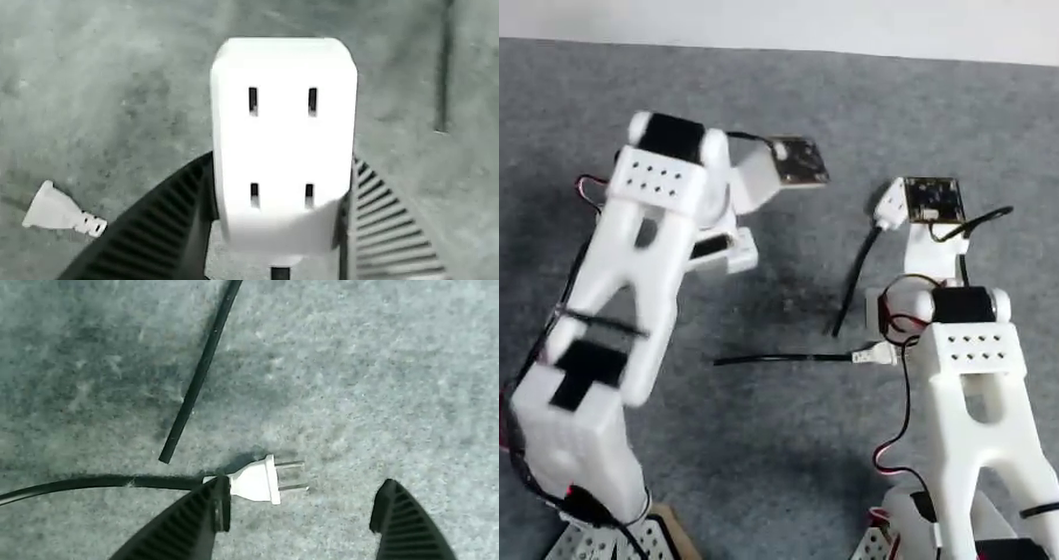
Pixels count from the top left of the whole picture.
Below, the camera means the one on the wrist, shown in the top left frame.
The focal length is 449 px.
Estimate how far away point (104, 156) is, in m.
0.23
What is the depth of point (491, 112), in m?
0.20
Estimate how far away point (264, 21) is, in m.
0.19
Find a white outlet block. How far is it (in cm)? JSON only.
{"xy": [283, 144], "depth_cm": 10.3}
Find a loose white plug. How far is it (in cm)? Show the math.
Location: (61, 213)
Edge pixels: (32, 200), (87, 234)
Apparent size = √((87 − 32)² + (234 − 200)²) = 65 px
Actual size ≈ 3.4 cm
Depth = focal length × actual size ÷ apparent size = 449 × 3.4 ÷ 65 = 23.5 cm
